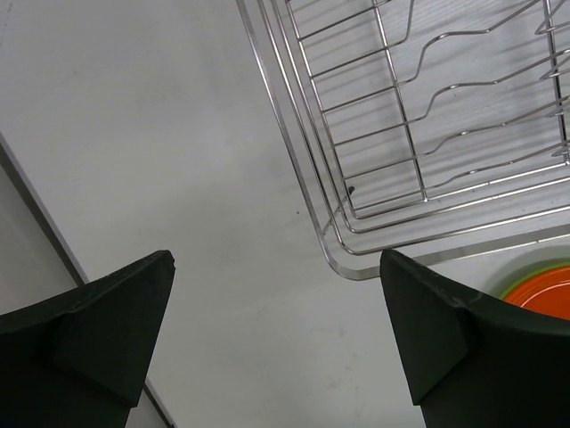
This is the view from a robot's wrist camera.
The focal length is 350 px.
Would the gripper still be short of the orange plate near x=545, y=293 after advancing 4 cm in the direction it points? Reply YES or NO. YES
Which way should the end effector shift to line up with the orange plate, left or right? Right!
